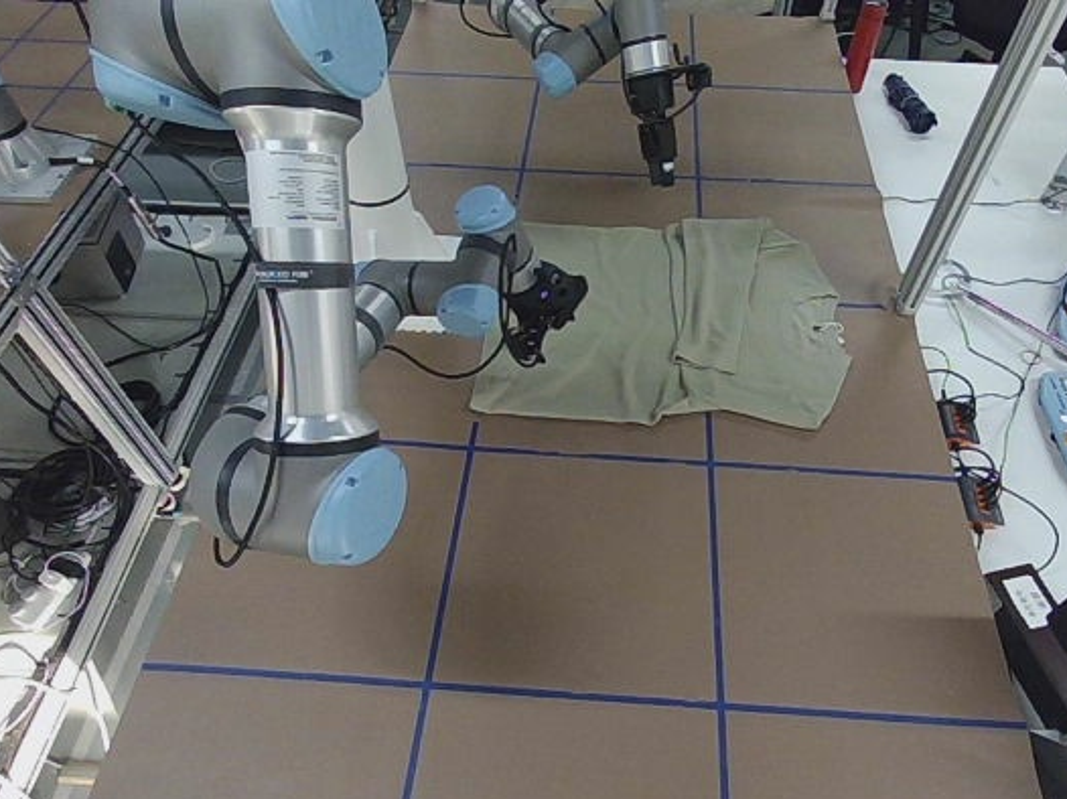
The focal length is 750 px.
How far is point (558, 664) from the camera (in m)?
1.038
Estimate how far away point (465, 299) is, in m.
0.958
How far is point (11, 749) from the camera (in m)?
1.674
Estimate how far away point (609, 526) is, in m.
1.165
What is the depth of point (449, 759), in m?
0.965
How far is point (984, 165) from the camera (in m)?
1.162
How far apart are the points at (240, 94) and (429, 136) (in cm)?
128.1
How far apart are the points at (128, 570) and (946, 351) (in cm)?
202.1
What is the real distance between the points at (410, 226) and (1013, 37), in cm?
97.0
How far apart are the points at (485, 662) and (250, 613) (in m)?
0.352
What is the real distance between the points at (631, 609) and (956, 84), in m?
1.957
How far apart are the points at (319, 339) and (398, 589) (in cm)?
52.0
